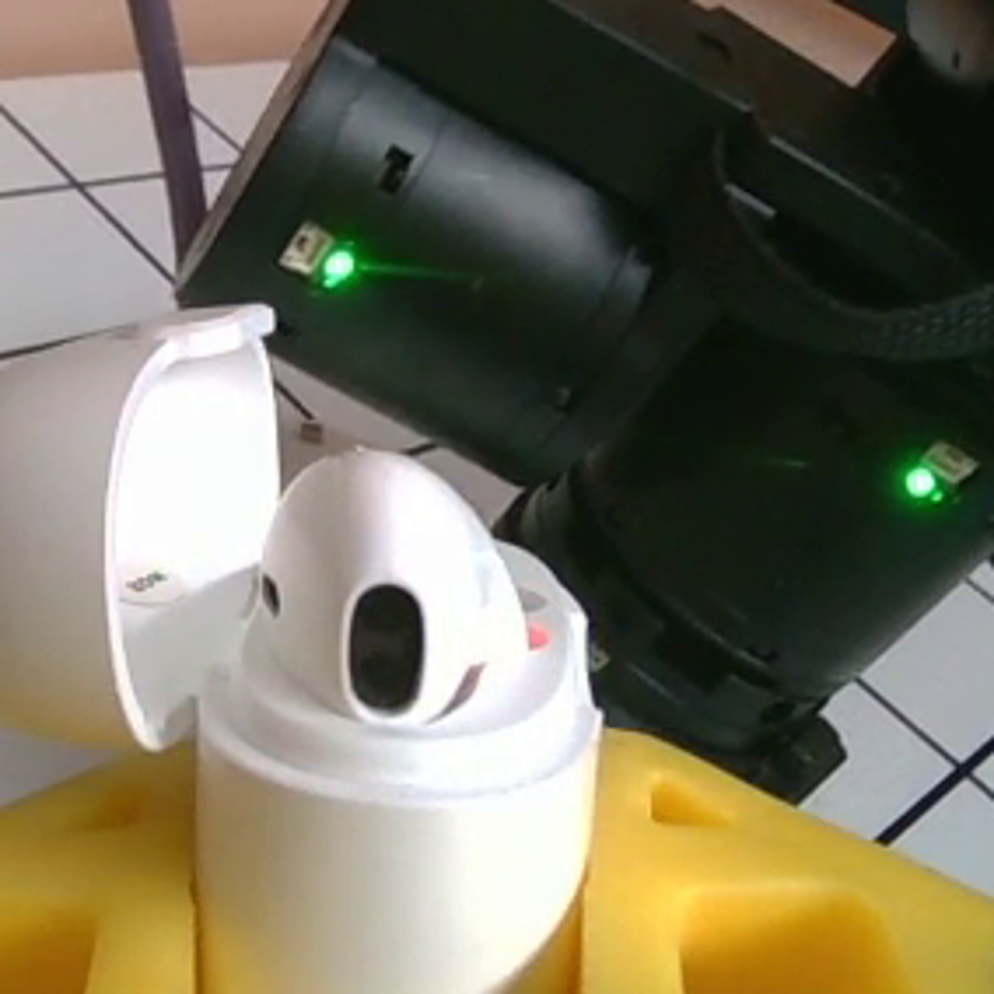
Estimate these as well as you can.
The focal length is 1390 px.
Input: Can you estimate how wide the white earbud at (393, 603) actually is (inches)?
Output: 0.5 inches
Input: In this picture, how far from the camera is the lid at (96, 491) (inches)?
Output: 2.6 inches
